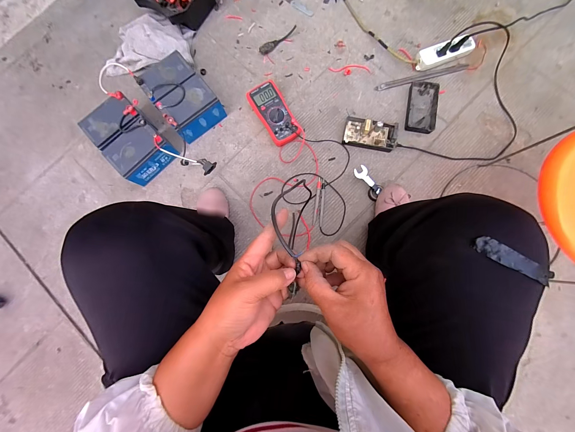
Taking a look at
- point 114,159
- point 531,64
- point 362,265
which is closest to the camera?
point 362,265

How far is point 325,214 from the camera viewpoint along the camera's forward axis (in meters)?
0.715

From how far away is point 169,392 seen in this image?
234 mm

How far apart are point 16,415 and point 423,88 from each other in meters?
1.461

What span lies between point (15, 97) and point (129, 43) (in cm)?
42.7

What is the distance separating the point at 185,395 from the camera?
23.7cm

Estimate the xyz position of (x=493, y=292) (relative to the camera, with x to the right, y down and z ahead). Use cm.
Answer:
(19.7, 7.3, 23.5)

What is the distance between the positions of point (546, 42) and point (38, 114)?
63.57 inches

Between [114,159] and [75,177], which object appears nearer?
[114,159]

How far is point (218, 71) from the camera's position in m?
0.797

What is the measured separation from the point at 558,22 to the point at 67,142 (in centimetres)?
158.7

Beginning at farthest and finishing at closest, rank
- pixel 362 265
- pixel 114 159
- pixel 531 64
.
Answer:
pixel 531 64
pixel 114 159
pixel 362 265

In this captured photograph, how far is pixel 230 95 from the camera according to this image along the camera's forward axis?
0.787 m

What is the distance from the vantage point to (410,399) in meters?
0.226

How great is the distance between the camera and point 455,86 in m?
0.758

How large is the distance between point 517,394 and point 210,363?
836 millimetres

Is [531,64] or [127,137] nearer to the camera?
[127,137]

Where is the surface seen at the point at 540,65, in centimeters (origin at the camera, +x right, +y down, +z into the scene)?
(77.3, -46.0, 75.3)

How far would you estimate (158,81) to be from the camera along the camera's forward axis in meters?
0.694

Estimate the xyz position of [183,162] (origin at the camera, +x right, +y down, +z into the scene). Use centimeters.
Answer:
(-30.2, -15.4, 71.6)

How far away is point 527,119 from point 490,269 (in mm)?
793

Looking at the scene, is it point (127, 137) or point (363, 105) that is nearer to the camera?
point (127, 137)

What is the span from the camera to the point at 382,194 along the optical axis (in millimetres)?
674
